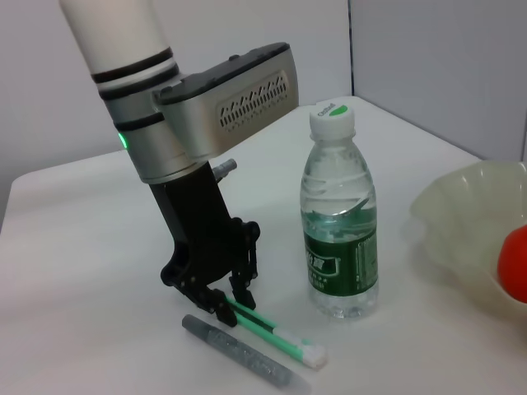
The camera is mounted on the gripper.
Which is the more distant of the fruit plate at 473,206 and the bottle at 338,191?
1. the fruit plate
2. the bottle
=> 1
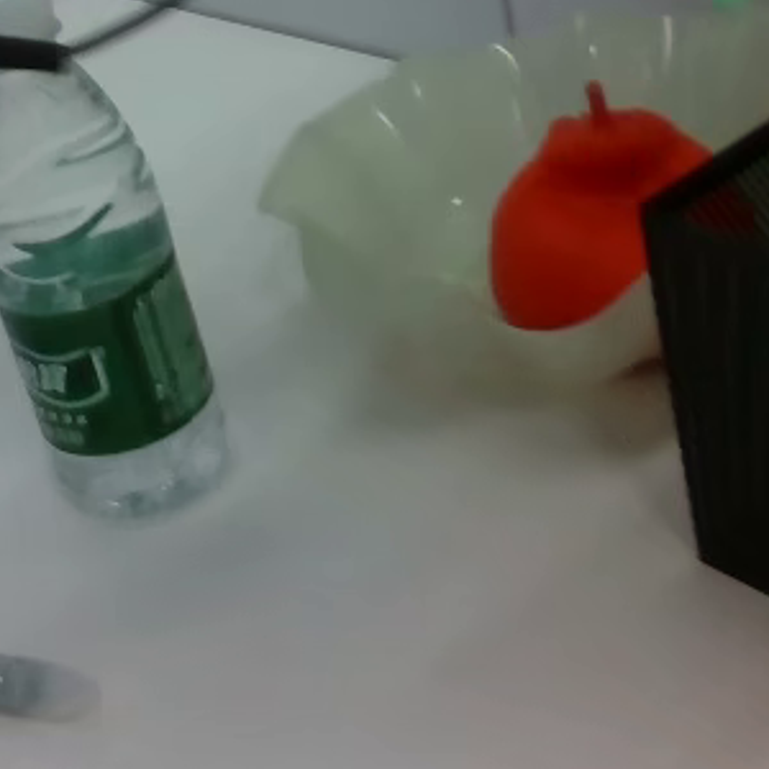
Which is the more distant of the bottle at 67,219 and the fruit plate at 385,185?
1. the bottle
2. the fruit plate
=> 2
